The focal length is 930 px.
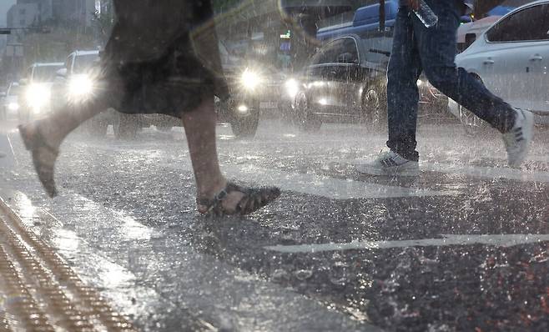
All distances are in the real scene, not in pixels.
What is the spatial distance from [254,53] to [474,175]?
22407 mm

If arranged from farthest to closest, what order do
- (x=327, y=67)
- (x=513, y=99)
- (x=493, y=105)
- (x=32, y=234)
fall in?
1. (x=327, y=67)
2. (x=513, y=99)
3. (x=493, y=105)
4. (x=32, y=234)

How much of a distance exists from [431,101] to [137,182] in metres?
6.63

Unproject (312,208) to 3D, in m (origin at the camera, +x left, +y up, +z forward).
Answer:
(-0.19, -0.21, 4.63)

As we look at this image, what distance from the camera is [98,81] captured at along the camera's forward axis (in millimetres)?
4195

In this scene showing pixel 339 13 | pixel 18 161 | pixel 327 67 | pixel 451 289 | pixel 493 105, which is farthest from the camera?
pixel 339 13

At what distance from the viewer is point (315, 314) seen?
2.43 meters

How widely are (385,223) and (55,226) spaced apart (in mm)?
1443

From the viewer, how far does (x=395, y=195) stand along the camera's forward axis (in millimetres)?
5098

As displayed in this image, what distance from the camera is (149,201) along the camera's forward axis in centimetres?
501

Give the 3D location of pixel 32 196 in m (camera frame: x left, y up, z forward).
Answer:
(1.39, -0.17, 5.33)

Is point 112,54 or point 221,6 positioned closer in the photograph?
point 112,54

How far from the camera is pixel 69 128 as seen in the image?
14.1ft

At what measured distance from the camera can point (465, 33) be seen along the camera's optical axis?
613 inches

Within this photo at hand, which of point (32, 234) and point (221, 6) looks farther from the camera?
point (221, 6)

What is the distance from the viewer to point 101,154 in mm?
9438

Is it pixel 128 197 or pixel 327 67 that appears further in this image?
pixel 327 67

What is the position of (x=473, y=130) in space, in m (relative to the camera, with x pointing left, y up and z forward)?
(-2.33, 0.42, 10.88)

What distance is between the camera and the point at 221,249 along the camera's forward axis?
3.42 m

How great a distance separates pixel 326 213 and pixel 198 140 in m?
0.72

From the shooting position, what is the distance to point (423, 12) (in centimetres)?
568

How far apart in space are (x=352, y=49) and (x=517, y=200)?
27.6 feet

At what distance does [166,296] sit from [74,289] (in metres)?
0.29
